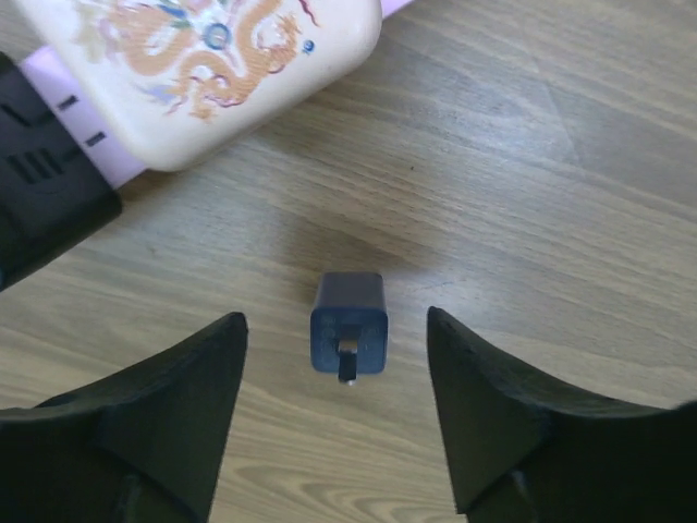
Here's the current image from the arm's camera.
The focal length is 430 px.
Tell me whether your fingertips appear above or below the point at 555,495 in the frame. The fingertips appear above the point at 555,495 in the frame.
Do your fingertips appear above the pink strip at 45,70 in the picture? No.
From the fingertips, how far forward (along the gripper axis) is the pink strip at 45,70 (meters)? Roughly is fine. Estimated 0.04 meters.
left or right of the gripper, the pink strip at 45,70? Looks like left.
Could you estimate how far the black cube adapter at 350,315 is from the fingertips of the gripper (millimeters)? I estimate 5 millimeters.
